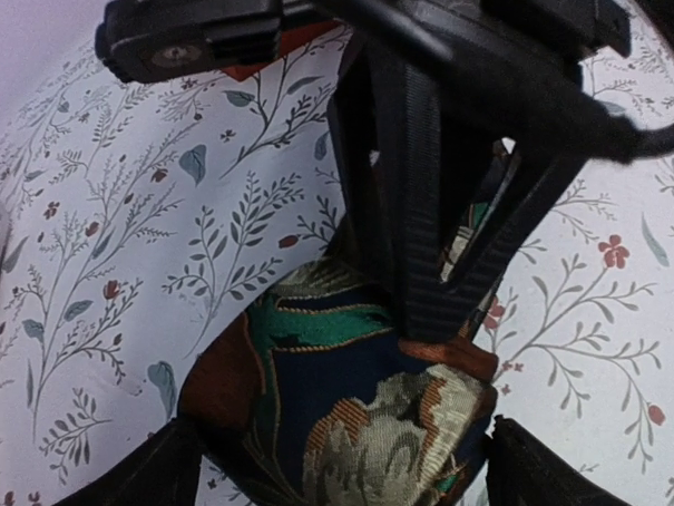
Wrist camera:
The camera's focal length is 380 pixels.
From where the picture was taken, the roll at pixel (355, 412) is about 7.7 cm away.
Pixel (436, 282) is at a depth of 9.2 cm.
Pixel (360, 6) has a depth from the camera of 3.4 cm.
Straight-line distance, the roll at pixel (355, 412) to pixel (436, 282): 3.7 cm.
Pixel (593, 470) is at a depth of 10.6 cm.
